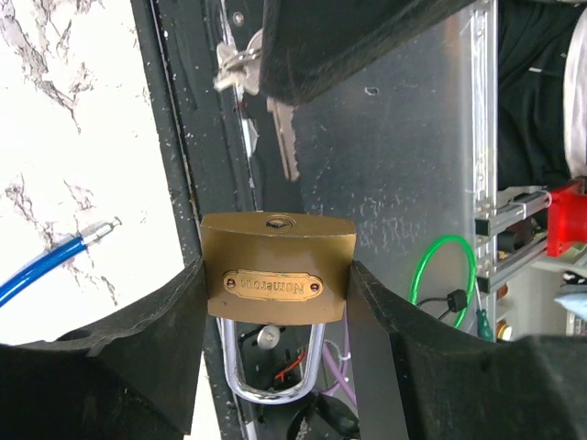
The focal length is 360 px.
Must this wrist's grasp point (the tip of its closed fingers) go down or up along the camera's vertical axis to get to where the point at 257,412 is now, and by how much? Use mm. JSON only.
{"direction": "down", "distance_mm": 197}

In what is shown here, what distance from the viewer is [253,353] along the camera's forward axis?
41.1 centimetres

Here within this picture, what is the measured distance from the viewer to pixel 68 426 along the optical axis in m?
0.06

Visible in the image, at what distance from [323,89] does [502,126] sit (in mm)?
892

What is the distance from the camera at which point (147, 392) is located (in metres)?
0.08

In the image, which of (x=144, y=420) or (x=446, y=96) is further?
(x=446, y=96)

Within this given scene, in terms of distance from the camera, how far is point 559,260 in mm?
1666

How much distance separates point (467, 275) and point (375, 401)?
65.0 centimetres

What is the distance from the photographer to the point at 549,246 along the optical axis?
804 millimetres

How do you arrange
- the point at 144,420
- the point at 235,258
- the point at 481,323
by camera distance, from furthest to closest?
the point at 481,323 > the point at 235,258 > the point at 144,420

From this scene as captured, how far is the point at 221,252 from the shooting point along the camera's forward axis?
13.0cm

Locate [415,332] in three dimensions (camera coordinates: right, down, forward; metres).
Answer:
(0.025, 0.023, 0.076)

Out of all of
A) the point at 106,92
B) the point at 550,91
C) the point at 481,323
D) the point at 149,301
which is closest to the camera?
the point at 149,301

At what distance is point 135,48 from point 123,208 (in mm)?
137

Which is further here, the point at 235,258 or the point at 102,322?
the point at 235,258

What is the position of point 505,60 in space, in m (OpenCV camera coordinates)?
(0.457, -0.356, 0.775)

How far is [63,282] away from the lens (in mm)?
294

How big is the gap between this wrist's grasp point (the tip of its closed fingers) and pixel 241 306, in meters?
0.02

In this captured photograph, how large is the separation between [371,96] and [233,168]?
22.2cm

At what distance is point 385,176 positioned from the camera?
505 mm

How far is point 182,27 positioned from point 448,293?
572mm

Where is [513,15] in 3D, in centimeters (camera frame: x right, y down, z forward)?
(44.7, -43.1, 73.1)

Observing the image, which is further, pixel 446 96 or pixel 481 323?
pixel 481 323

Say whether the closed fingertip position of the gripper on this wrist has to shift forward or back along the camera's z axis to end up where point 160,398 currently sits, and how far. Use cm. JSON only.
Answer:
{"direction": "back", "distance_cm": 6.4}

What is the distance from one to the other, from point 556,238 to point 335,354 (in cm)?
62.8

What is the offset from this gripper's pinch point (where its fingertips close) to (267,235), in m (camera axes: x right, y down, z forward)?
(-0.004, -0.015, -0.024)

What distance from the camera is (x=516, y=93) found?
80.7cm
